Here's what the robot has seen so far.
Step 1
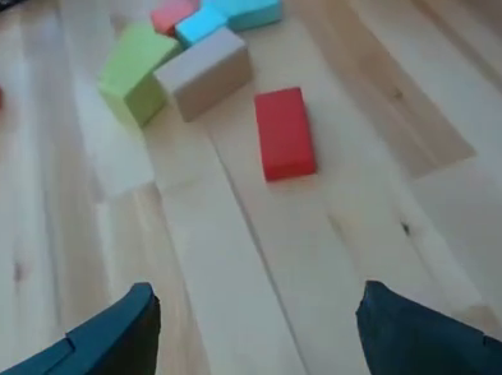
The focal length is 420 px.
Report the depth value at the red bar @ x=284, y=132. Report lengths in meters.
The red bar @ x=284, y=132 appears at a camera distance of 0.249 metres.
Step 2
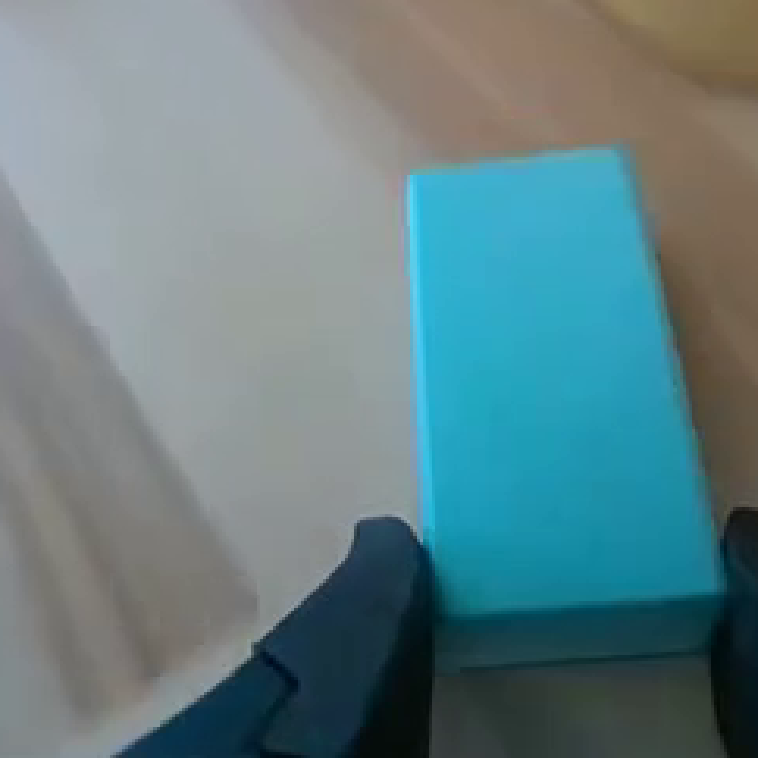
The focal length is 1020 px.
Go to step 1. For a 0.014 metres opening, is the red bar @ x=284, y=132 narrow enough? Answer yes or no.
no
